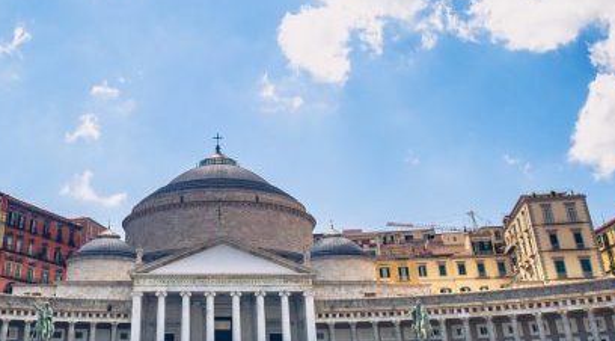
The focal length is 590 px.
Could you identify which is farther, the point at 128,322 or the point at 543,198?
the point at 543,198

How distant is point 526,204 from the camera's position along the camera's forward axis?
56.0 metres

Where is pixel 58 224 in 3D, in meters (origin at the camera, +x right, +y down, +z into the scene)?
(-28.23, 6.13, 62.88)

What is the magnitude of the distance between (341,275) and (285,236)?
690cm

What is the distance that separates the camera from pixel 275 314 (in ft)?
157

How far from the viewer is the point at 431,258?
64185mm

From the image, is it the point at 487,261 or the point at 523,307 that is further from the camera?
the point at 487,261

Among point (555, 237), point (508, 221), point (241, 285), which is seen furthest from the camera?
point (508, 221)

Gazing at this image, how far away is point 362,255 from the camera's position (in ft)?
189

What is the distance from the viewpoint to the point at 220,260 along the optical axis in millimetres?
45205

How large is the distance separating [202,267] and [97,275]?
13.2 m

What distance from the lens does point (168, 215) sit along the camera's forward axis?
188ft

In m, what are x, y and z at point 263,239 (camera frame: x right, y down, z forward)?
(-4.63, 6.75, 57.07)

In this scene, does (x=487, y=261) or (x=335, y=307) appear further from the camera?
(x=487, y=261)

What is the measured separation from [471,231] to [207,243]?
34.8 m

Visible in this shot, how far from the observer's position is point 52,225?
202 feet

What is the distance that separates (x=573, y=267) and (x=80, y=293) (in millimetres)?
42367

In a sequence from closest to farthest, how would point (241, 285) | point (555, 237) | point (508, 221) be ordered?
point (241, 285), point (555, 237), point (508, 221)

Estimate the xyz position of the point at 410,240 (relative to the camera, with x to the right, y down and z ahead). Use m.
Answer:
(12.09, 8.65, 74.17)

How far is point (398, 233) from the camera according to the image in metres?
78.2

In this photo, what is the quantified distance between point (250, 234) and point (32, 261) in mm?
22456

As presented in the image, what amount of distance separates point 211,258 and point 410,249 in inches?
1103

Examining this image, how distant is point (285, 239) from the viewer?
2325 inches
